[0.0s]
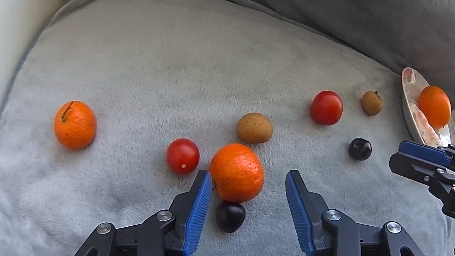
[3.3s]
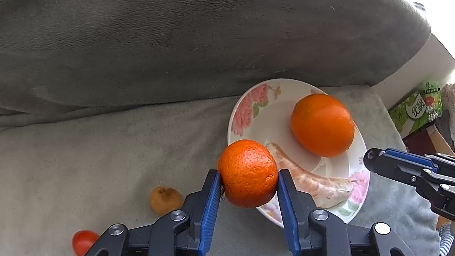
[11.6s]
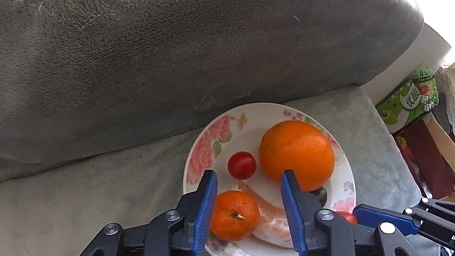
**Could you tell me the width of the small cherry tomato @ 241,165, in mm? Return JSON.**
{"value_mm": 28}

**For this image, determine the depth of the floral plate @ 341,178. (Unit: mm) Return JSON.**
{"value_mm": 214}

